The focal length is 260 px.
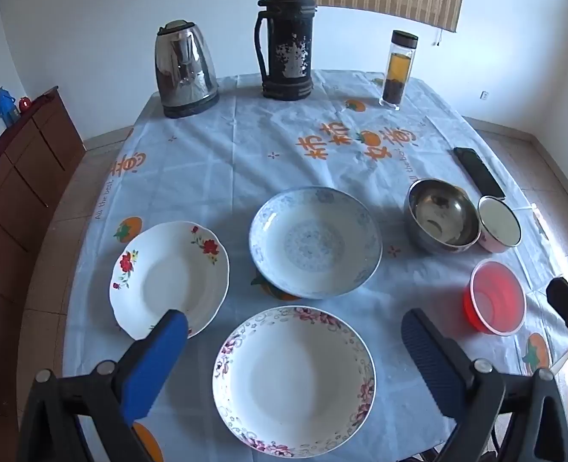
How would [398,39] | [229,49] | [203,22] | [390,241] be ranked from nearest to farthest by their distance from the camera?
[390,241] < [398,39] < [203,22] < [229,49]

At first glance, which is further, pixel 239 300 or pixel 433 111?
pixel 433 111

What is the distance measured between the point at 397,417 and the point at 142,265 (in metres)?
0.391

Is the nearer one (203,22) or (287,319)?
(287,319)

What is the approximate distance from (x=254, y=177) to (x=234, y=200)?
6.0cm

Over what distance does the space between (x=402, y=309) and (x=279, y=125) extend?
430 mm

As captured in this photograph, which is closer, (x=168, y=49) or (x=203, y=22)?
(x=168, y=49)

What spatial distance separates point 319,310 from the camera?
27.6 centimetres

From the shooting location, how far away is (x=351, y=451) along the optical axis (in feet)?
0.675

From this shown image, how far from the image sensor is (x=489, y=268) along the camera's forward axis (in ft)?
0.938

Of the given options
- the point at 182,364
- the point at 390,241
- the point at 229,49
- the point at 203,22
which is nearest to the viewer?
the point at 182,364

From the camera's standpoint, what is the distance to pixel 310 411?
235 millimetres

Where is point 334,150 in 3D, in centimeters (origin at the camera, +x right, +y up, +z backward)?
(9.6, 15.5, -47.9)

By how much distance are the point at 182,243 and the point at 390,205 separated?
32.7 centimetres

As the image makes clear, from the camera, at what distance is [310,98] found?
60.9 cm

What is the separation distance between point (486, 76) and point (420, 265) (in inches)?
101.37

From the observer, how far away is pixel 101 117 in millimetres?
1709

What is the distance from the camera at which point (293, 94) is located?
23.09 inches

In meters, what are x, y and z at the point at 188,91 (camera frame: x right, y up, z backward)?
(-0.237, 0.343, -0.544)

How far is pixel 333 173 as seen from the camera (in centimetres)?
44.3

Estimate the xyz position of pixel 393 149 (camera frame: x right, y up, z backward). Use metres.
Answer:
(0.225, 0.171, -0.488)

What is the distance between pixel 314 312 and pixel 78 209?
2.004 meters

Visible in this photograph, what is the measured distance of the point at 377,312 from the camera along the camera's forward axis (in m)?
0.301
